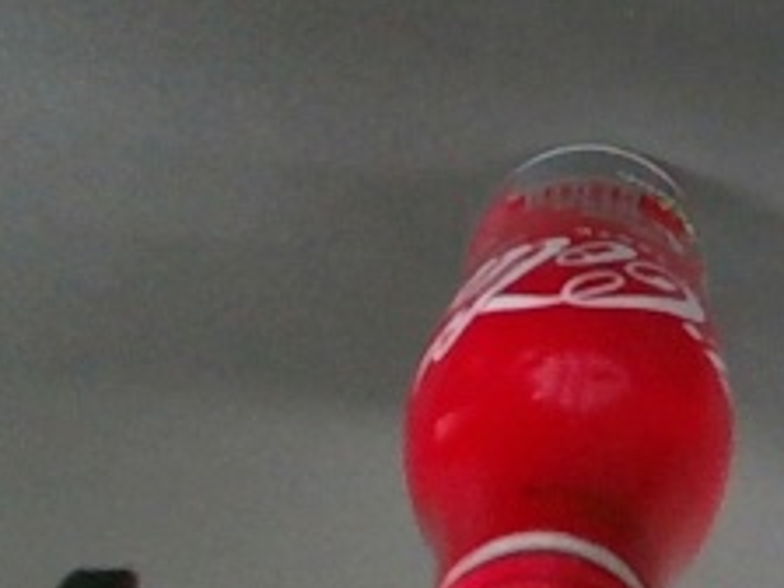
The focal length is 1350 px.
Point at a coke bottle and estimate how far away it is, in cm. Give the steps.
Pixel: (572, 400)
Edges: (414, 500), (715, 504)
Apparent size = √((715 − 414)² + (504 − 500)²) = 301 px
Actual size ≈ 4.2 cm
Depth = focal length × actual size ÷ apparent size = 1350 × 4.2 ÷ 301 = 18.8 cm
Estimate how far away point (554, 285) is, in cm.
20.6
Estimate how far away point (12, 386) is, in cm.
32.4
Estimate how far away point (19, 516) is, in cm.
33.1
